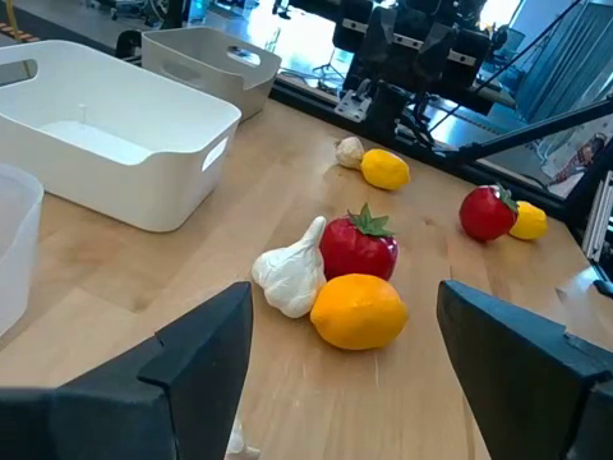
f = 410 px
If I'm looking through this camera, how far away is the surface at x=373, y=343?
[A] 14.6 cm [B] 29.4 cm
B
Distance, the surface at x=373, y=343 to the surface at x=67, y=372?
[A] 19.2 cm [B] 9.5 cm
A
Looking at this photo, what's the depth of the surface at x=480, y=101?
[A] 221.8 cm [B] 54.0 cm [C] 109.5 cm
B
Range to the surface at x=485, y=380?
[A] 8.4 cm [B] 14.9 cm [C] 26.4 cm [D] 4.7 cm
A
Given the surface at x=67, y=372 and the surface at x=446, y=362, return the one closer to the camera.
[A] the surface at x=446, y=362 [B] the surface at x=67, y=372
B
